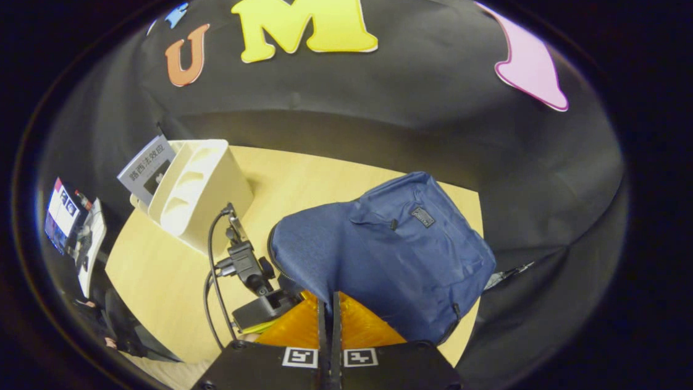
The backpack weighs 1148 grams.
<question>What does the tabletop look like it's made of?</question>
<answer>It appears to be made of light-coloured wood or a wood-look laminate.</answer>
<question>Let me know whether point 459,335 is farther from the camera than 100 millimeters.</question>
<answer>yes</answer>
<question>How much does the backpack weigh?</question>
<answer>1148 grams</answer>
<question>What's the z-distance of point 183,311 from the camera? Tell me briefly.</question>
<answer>That's 271 millimeters.</answer>
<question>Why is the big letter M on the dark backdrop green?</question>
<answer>It isn't green; it's yellow.</answer>
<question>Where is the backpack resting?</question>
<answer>The backpack is lying on the table.</answer>
